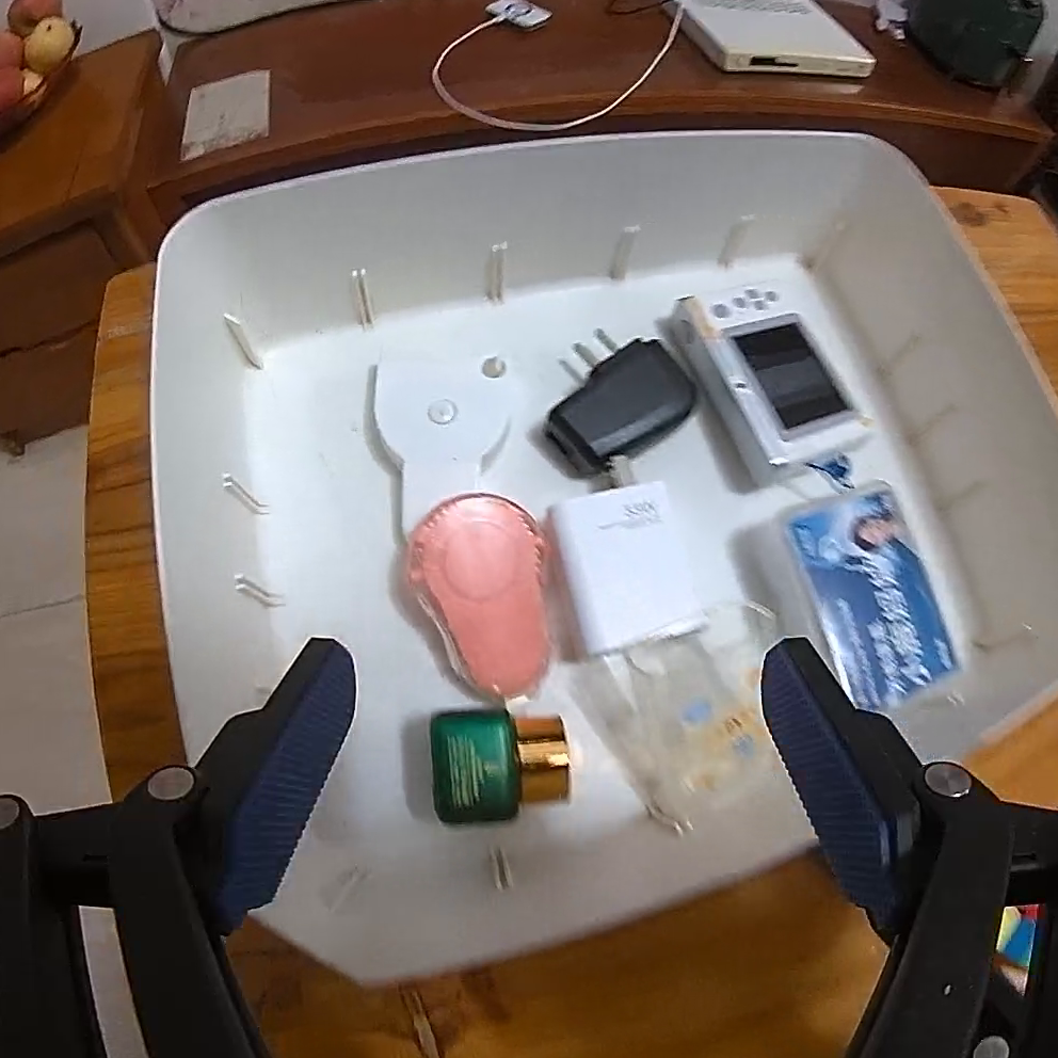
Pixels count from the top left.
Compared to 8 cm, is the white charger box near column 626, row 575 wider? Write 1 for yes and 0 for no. 0
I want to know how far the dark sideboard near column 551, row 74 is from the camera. 78.6 cm
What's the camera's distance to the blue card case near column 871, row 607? 21.6 cm
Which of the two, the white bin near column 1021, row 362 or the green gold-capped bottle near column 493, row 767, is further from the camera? the white bin
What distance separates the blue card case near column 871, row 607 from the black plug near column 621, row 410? 12.0 cm
